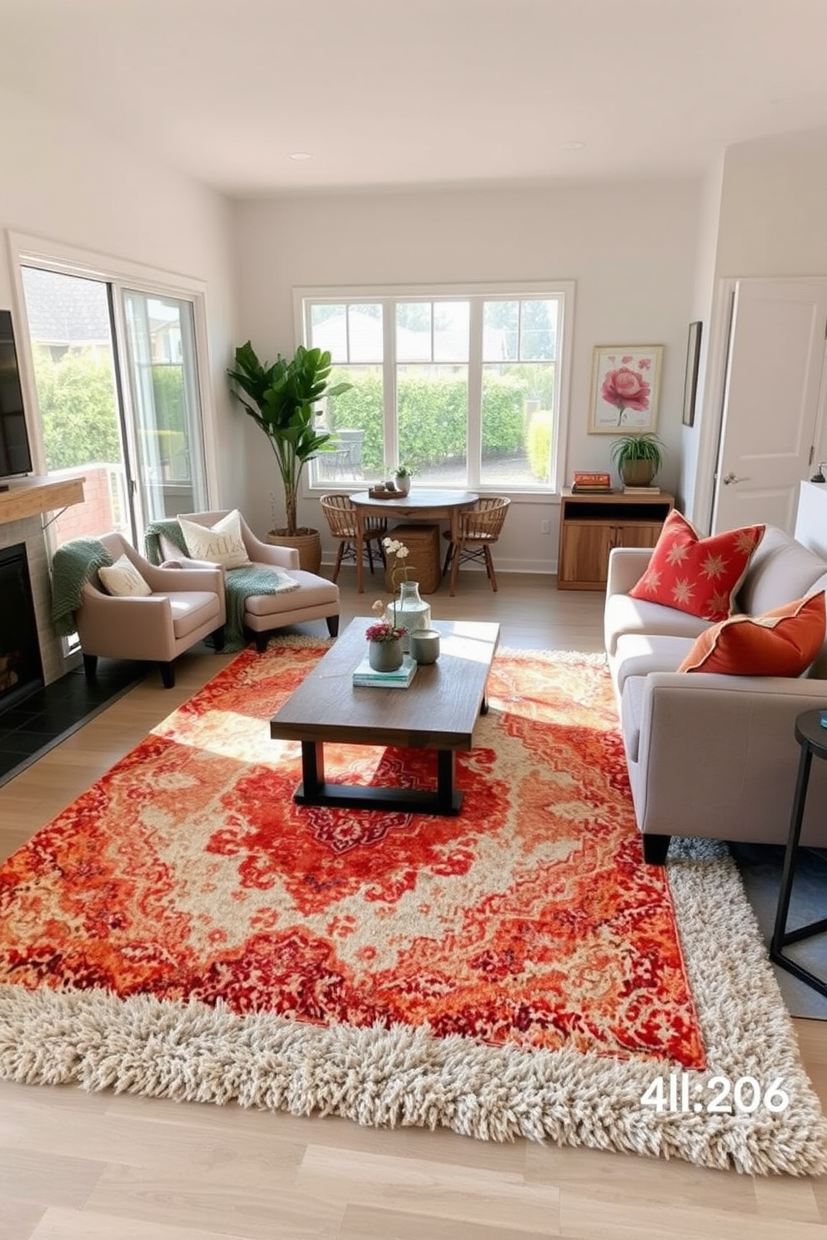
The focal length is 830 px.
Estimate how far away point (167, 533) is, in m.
5.211
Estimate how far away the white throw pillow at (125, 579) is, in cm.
452.7
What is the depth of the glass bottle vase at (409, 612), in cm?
367.6
